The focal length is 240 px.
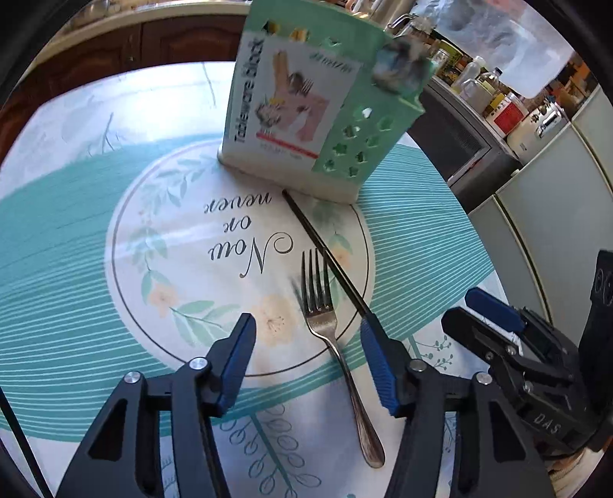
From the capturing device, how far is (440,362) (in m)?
0.171

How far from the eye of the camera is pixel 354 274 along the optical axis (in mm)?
180

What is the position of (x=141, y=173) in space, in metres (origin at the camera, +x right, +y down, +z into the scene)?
(-0.138, -0.072, 0.155)

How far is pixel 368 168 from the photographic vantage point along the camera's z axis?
0.572 feet

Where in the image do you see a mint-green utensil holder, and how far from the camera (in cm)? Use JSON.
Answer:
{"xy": [307, 115], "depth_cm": 13.3}

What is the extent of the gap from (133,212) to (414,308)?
0.793ft

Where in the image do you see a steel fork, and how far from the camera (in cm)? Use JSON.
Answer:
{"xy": [320, 307], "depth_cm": 15.7}

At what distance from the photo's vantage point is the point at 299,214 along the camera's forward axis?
0.606 ft

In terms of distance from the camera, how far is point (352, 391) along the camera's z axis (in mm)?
136

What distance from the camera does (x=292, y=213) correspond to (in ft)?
0.609

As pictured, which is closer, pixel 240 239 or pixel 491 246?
pixel 240 239

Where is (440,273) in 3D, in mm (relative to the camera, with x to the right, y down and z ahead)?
(142, 16, 218)

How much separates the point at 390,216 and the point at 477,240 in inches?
7.22

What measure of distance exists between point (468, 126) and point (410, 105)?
552 millimetres

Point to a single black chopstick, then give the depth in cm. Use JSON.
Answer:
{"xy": [326, 253], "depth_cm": 17.9}

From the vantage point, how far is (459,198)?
0.570 m

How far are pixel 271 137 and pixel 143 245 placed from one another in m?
0.118

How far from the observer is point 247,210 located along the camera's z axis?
0.173 metres

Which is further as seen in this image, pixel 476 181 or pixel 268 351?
pixel 476 181

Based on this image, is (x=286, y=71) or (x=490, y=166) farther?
(x=490, y=166)
